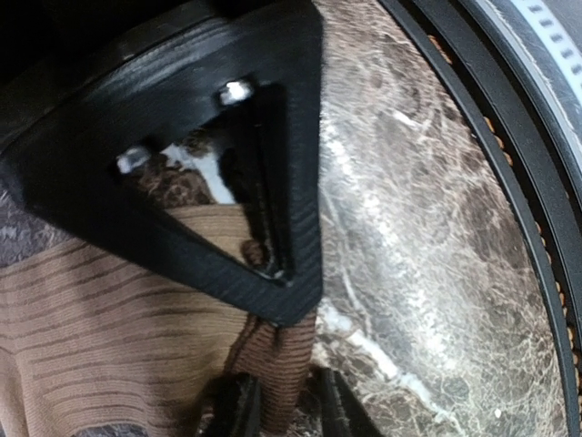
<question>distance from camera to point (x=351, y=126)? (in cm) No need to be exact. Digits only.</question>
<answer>11</answer>
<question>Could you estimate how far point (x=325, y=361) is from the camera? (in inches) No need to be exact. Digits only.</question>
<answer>4</answer>
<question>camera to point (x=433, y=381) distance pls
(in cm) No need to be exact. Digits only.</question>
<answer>10</answer>
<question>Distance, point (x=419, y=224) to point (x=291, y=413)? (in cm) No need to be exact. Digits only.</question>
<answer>8</answer>
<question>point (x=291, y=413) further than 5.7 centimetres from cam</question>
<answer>Yes</answer>
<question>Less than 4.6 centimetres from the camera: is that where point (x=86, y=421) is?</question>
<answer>No</answer>
